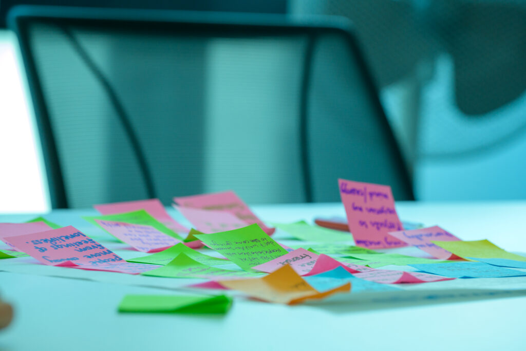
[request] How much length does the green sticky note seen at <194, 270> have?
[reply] 3.3 inches
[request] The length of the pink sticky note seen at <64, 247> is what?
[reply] 3.5 inches
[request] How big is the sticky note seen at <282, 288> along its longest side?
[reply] 3.1 inches
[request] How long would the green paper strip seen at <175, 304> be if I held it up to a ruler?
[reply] 2.5 inches
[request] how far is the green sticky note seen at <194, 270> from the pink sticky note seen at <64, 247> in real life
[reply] 4.4 inches
